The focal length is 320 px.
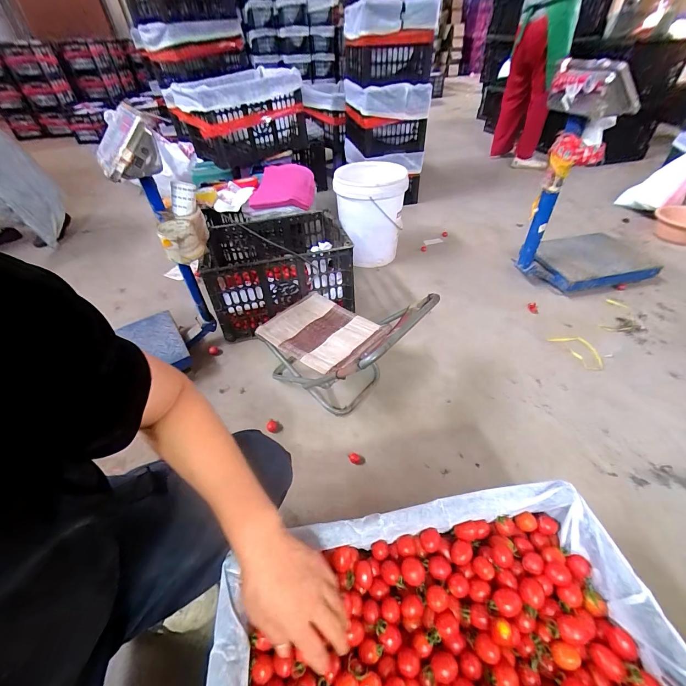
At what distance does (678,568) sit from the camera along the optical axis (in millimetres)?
625

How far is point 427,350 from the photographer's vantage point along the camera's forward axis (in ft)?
3.43

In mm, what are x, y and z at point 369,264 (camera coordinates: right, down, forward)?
(124, -366, 1484)

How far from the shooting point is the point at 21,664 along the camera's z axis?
0.18 metres

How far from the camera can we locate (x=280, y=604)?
1.076 feet

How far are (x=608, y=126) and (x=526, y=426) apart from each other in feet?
2.89

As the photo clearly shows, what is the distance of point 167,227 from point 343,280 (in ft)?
1.78

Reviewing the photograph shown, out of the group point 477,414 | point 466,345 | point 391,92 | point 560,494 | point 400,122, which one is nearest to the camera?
point 560,494

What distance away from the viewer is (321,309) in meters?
0.94

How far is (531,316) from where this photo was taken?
3.790 ft

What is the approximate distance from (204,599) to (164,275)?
132.1cm

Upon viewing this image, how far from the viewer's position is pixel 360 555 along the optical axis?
1.557ft

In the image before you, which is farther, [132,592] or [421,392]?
[421,392]

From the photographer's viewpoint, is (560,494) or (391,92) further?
(391,92)

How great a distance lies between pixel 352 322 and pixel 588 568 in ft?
2.19

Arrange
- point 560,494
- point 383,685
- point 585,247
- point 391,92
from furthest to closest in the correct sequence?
point 391,92
point 585,247
point 560,494
point 383,685

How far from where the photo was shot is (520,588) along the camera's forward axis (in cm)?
41.7

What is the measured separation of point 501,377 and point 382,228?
789mm

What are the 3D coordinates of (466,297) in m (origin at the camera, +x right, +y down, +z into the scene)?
(0.481, -0.178, 1.243)

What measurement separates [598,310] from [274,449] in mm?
1262

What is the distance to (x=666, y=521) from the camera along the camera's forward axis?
0.67m

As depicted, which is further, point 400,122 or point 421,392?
point 400,122

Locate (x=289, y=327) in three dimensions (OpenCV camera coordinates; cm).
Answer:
(-14.8, -4.2, 88.3)
